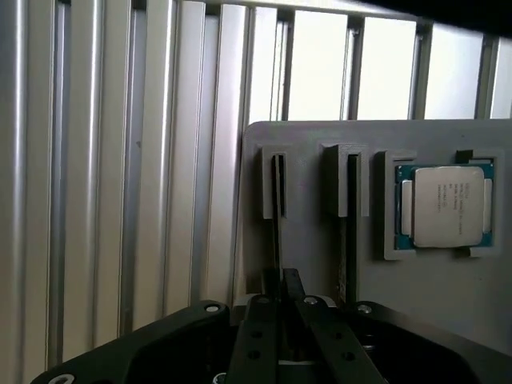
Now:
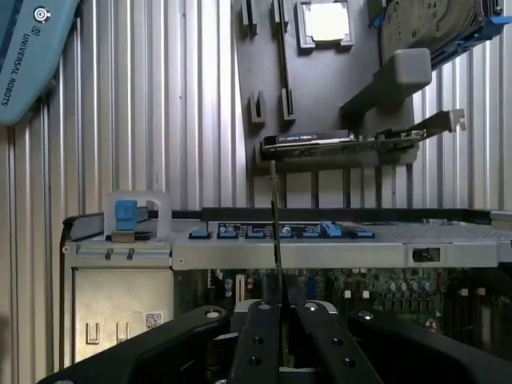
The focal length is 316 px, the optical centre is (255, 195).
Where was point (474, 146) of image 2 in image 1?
out of view
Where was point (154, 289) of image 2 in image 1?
out of view
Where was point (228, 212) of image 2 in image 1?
out of view
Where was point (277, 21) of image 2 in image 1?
[341, 212]
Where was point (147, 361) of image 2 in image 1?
on the gripper
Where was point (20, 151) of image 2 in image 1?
out of view
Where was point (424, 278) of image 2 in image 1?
out of view
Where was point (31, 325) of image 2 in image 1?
out of view
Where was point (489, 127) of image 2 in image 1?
out of view
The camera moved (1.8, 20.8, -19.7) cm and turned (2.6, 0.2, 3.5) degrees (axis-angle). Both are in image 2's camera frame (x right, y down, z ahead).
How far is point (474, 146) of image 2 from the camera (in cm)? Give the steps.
Match in image 1: out of view, so can't triangulate
Estimated depth ≈ 39.9 cm
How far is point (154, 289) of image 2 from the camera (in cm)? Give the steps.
Match in image 1: out of view, so can't triangulate
Estimated depth ≈ 20.9 cm
